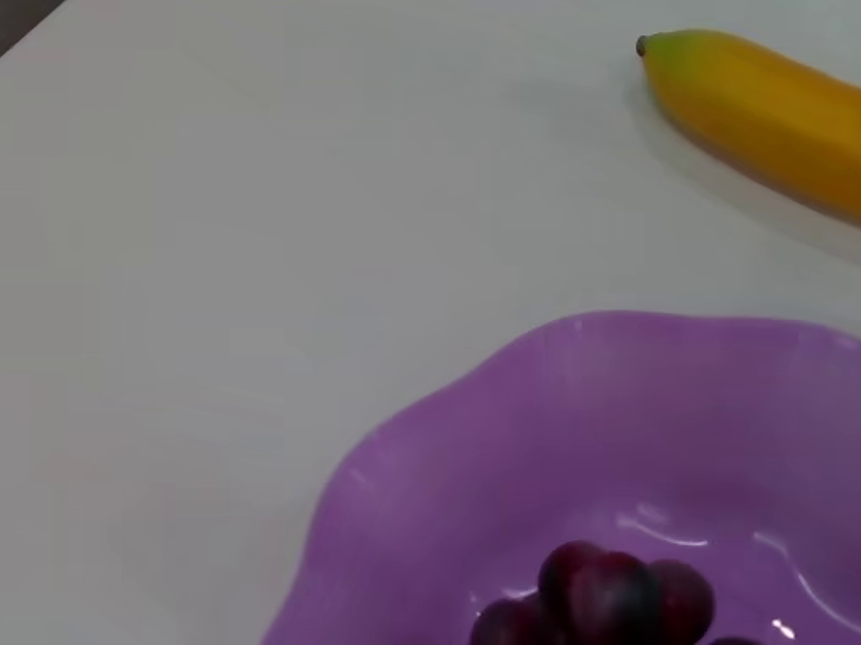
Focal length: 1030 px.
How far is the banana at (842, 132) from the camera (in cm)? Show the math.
True span ≈ 4.2 cm
Edge pixels: (821, 208), (855, 87)
Apparent span = √((855 − 821)² + (208 − 87)²) = 126 px
Distance = focal length × true span ÷ apparent span = 1030 × 4.2 ÷ 126 = 34.3 cm
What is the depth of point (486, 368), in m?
0.29
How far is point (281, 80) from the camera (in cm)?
45.2
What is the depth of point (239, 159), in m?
0.43
